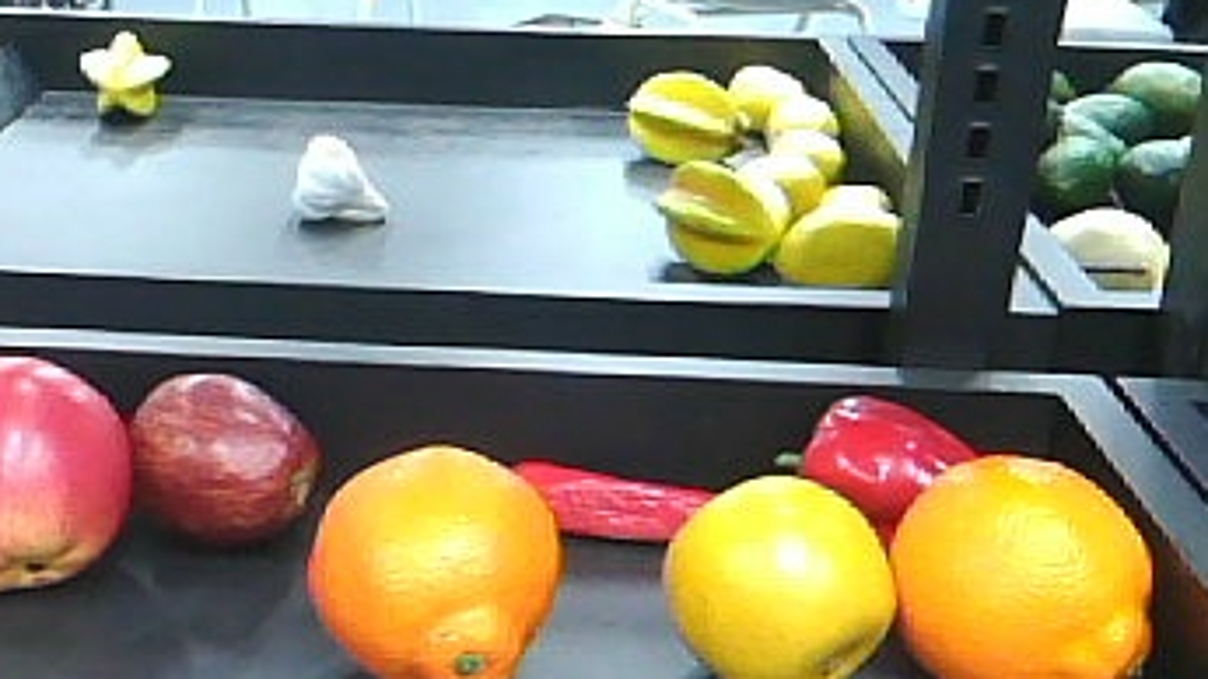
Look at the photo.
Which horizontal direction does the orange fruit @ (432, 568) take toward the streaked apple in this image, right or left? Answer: left
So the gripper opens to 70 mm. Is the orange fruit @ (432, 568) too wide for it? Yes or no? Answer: yes
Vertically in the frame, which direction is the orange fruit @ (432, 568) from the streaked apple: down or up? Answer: down
